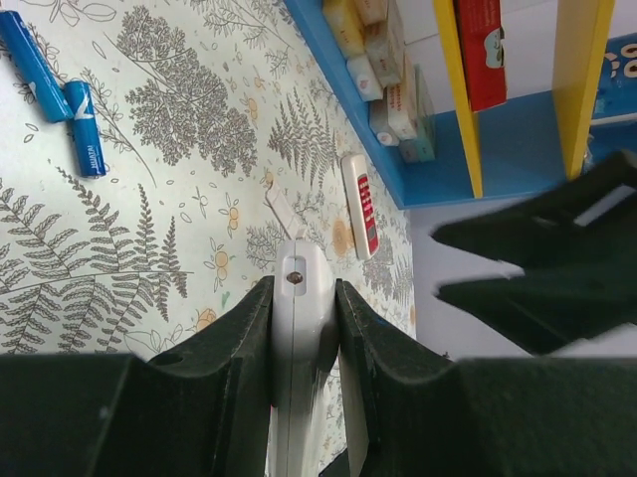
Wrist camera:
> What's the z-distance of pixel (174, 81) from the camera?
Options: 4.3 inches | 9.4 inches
9.4 inches
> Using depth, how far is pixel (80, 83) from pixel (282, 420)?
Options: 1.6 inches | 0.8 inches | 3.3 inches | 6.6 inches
6.6 inches
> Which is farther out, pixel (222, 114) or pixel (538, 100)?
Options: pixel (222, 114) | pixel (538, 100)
pixel (538, 100)
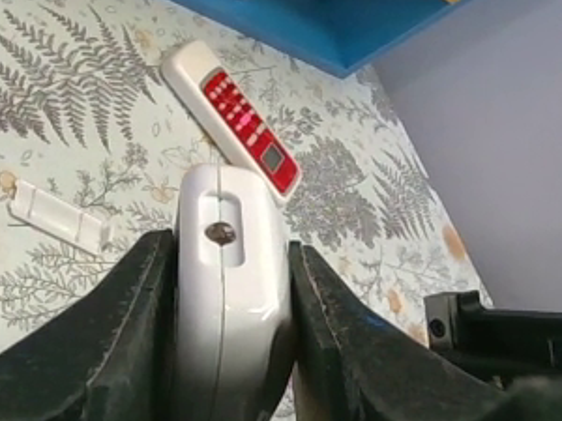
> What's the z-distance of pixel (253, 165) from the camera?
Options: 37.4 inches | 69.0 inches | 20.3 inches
20.3 inches
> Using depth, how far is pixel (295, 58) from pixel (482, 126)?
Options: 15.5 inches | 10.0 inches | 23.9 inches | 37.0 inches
10.0 inches
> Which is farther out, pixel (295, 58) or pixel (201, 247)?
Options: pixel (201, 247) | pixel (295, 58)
pixel (295, 58)
